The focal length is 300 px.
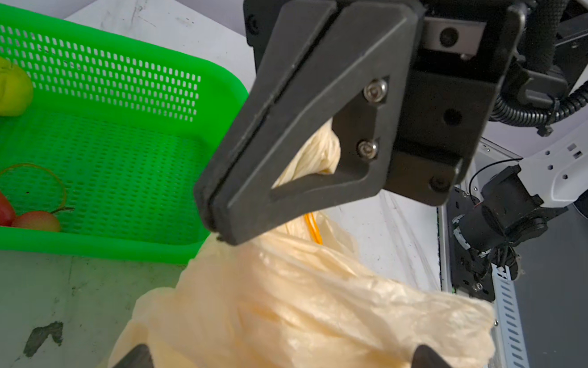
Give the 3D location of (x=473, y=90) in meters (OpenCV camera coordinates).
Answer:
(0.061, -0.030, 0.105)

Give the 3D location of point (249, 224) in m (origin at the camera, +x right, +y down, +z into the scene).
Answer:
(-0.012, 0.010, 0.082)

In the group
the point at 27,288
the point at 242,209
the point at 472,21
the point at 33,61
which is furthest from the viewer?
the point at 33,61

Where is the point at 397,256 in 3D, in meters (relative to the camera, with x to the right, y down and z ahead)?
(0.157, 0.103, 0.462)

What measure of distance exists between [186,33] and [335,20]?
22.57 inches

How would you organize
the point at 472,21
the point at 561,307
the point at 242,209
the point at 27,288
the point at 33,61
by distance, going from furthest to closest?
the point at 561,307 → the point at 33,61 → the point at 27,288 → the point at 472,21 → the point at 242,209

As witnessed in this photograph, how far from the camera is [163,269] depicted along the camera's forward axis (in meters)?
0.33

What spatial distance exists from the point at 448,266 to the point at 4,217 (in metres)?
0.57

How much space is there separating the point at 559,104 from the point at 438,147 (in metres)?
0.14

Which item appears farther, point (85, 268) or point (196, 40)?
point (196, 40)

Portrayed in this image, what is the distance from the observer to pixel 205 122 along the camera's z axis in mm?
440

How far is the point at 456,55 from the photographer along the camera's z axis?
0.11 meters

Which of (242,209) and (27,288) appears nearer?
(242,209)

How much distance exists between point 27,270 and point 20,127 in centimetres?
17.3

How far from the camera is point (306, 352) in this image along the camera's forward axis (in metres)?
0.09

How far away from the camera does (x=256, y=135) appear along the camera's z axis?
82 mm

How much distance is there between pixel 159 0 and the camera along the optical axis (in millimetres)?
615

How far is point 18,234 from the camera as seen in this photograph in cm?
22.0

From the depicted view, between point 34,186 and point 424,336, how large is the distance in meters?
0.41

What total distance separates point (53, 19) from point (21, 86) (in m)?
0.08

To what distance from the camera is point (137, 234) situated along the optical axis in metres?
0.34

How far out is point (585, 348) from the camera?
1.605 feet
